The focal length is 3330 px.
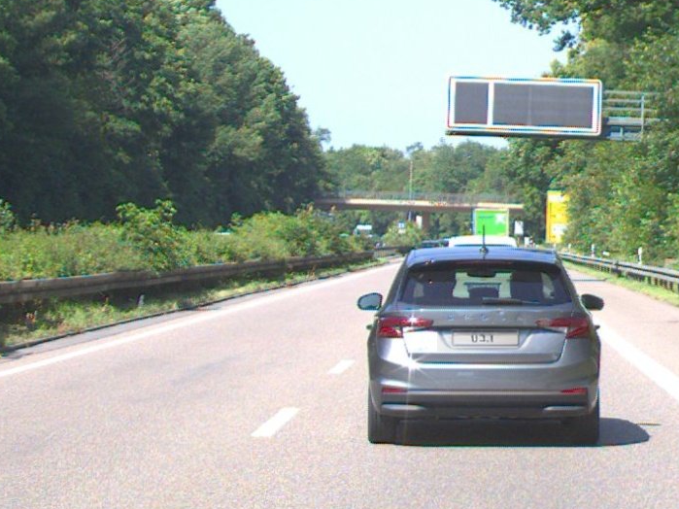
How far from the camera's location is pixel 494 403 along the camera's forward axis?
894 inches

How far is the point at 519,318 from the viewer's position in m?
22.8

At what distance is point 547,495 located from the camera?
64.9 ft

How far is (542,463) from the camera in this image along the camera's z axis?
22.7 meters

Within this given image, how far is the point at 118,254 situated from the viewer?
61.4 m

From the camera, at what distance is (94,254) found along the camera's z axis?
2302 inches

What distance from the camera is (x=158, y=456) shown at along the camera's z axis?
77.0ft

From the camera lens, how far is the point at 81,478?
21.3 m

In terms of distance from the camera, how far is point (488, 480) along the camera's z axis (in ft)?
69.6

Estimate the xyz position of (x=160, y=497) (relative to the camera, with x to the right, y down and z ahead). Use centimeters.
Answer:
(-104, 141, 1947)
